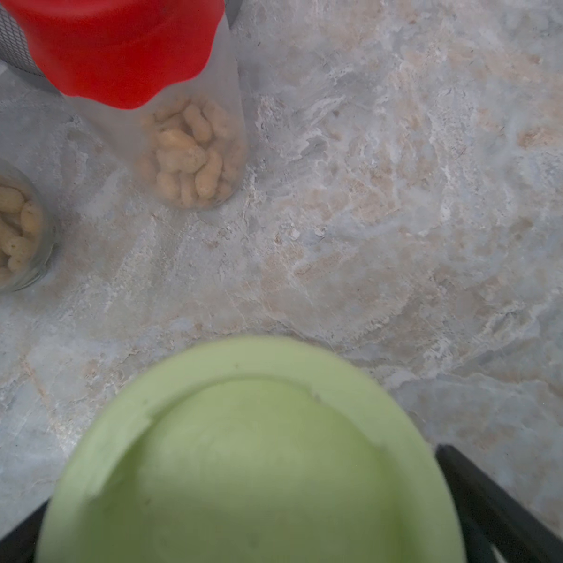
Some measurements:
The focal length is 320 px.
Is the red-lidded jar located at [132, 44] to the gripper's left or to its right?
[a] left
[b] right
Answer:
a
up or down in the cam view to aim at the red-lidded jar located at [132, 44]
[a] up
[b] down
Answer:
a
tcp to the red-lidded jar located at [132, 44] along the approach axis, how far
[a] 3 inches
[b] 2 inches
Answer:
b
